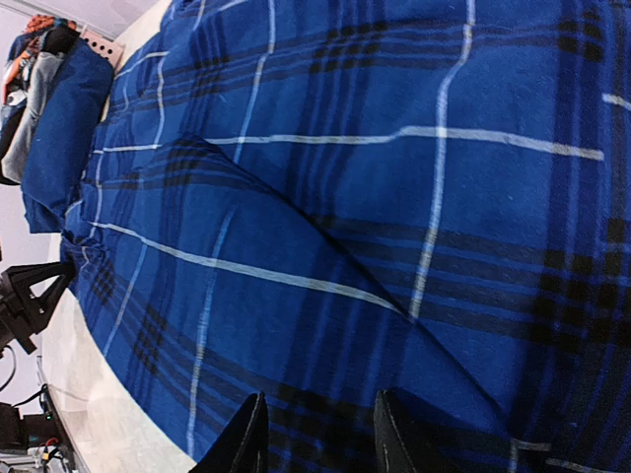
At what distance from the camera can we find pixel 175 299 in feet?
0.51

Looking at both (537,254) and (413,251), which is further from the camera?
(413,251)

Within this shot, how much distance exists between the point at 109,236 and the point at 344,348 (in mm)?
265

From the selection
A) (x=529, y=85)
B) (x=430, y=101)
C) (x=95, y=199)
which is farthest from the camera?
(x=95, y=199)

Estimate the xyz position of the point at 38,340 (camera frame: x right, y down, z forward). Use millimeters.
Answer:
(-627, 237, 552)

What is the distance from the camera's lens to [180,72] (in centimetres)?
24.1

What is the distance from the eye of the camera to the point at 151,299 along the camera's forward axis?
0.589 feet

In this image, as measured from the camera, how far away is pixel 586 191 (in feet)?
0.28

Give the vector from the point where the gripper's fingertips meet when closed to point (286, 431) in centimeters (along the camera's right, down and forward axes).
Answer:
(-1.1, 1.1, 0.4)

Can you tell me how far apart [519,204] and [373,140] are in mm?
65

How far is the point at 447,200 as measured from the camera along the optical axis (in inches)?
4.52

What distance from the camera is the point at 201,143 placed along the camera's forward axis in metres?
0.19

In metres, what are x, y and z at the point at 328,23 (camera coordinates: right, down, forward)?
(0.007, -0.119, 0.162)

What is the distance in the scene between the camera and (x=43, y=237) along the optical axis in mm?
539

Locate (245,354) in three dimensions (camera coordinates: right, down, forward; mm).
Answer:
(-26, 43, 115)

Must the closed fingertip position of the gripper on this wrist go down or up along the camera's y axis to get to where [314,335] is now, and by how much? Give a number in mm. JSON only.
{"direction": "up", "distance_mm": 19}

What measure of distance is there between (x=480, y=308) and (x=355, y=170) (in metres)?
0.07

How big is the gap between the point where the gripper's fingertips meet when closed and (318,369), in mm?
14

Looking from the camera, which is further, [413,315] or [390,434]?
[413,315]

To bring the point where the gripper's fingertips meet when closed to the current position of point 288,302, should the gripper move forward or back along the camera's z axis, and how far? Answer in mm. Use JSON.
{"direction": "forward", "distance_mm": 23}

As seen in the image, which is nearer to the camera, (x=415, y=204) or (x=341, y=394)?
(x=341, y=394)

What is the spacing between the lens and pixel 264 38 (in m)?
0.19

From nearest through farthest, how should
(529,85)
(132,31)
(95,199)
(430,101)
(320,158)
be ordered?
1. (529,85)
2. (430,101)
3. (320,158)
4. (95,199)
5. (132,31)

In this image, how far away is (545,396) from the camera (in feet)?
0.27

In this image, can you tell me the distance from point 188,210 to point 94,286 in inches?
7.34

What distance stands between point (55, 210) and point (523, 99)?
0.53m

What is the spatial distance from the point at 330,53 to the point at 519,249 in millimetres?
130
